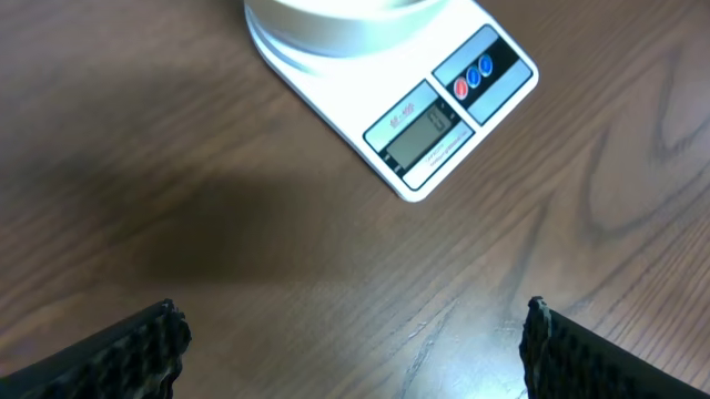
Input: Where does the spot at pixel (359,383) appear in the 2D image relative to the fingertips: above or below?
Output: below
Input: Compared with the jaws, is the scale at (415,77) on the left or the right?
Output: right
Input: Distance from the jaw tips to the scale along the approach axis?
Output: roughly 20.5 cm
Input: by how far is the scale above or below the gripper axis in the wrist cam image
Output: up: 3.7 cm
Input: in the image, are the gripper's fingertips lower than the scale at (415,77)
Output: yes
